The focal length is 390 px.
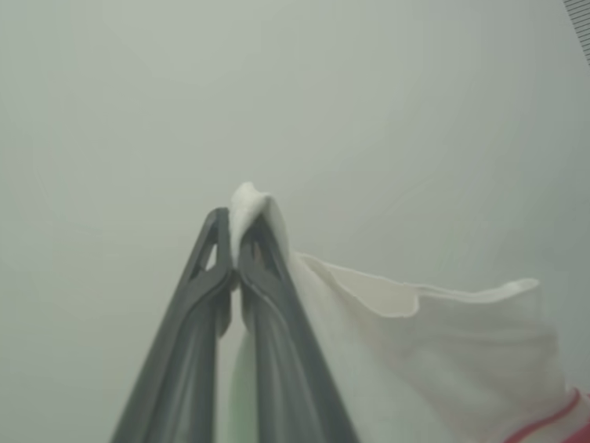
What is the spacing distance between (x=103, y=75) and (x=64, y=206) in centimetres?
21.0

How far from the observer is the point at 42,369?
50.1cm

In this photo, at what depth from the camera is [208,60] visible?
61.9cm

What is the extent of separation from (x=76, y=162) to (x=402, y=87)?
0.60 meters

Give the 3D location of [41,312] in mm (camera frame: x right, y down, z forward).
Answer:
(-350, 128, 502)

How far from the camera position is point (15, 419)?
0.48 metres

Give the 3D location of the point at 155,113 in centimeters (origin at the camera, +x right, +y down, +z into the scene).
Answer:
(-22.1, -17.2, 58.0)

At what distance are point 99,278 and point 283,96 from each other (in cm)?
42.5

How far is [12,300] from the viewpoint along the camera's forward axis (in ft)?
1.60

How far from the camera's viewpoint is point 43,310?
1.651 ft

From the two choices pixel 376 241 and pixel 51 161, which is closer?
pixel 51 161

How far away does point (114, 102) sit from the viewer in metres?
0.55

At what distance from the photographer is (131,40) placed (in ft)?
1.86

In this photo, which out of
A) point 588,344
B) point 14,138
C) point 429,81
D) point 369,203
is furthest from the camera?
point 588,344

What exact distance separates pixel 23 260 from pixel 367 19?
72.8 centimetres

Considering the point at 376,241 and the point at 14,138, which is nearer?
the point at 14,138

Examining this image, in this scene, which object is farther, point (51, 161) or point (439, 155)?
point (439, 155)

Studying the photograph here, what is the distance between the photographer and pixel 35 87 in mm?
505

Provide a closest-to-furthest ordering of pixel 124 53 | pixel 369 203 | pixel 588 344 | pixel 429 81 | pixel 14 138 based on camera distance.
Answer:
1. pixel 14 138
2. pixel 124 53
3. pixel 369 203
4. pixel 429 81
5. pixel 588 344

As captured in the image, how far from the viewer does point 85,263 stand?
523 mm

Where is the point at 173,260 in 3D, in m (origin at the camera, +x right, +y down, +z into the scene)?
(-0.181, 0.059, 0.561)

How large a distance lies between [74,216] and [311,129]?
0.41 metres

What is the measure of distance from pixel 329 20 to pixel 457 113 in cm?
31.0
